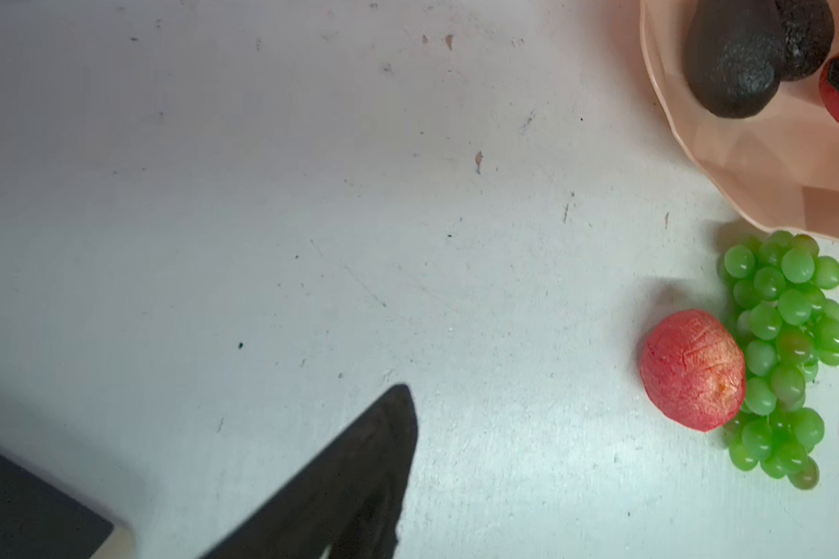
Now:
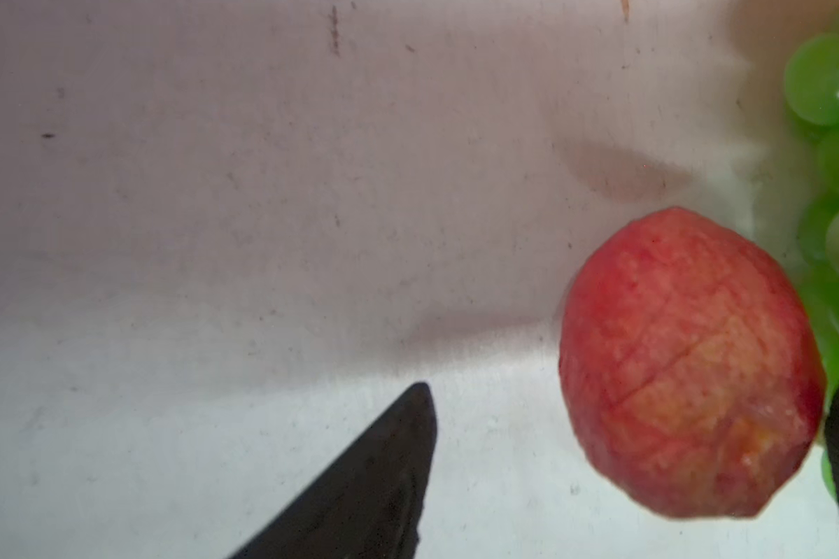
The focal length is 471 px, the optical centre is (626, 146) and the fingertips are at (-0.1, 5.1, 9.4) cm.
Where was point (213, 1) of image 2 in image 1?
[526, 194]
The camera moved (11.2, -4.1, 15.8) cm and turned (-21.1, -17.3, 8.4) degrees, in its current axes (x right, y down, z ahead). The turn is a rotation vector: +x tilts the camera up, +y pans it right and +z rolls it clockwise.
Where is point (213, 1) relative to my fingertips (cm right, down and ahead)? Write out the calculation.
Match in image 1: (526, 194)
Lens distortion: small
Without the rotation = (526, 194) rotated by (21.1, 17.3, -8.4) degrees = (665, 21)
Disparity in x = 665 - 213 = 452 px
Pixels from centre = 665 - 626 = 39 px
Depth = (focal length × move right - pixels from centre × move ahead) / disparity = (471 × 11.2 - 39 × 15.8) / 452 = (5275.2 - 616.2) / 452 = 4659 / 452 = 10.3 cm
Right of the camera ≈ -9.1 cm
Down from the camera ≈ -3.0 cm
Offset = (right, down, depth) - fingertips = (-9.1, -3.0, 10.3) - (-0.1, 5.1, 9.4) = (-9.0, -8.1, 0.9) cm
Between the fingers? no
